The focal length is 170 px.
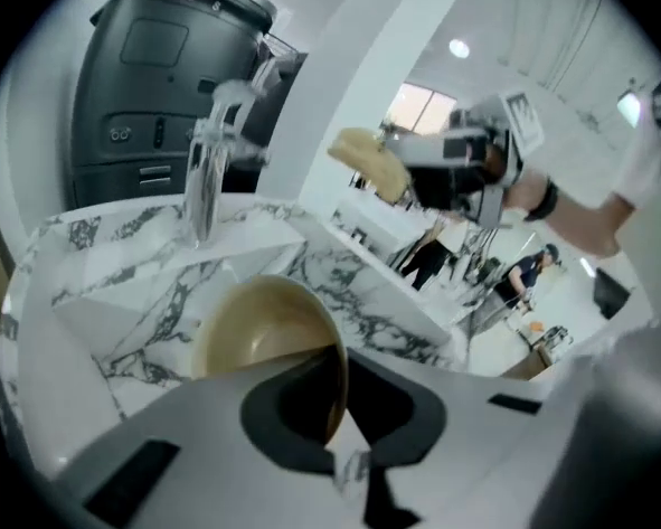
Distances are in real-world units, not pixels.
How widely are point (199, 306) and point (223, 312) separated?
0.148 m

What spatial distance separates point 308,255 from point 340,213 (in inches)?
12.62

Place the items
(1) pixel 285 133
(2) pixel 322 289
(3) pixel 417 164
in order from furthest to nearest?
(1) pixel 285 133
(2) pixel 322 289
(3) pixel 417 164

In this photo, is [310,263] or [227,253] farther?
[310,263]

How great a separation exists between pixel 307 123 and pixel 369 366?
0.538 m

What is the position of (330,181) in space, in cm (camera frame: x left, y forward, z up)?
(0.2, 49.2, 25.7)

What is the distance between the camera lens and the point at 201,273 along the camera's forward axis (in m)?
0.200

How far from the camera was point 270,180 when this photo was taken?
0.517 metres

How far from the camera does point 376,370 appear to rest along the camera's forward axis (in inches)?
2.88

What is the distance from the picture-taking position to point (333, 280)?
1.117 feet

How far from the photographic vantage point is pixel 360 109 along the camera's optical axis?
0.356 meters

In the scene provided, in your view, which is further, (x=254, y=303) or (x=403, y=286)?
(x=403, y=286)

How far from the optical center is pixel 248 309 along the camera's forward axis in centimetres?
13.9

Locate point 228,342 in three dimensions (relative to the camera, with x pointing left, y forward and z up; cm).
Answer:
(9.4, 13.6, -7.2)

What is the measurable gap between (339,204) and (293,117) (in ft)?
1.074

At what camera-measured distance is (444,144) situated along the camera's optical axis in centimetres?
10.9

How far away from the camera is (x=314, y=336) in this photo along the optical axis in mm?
124
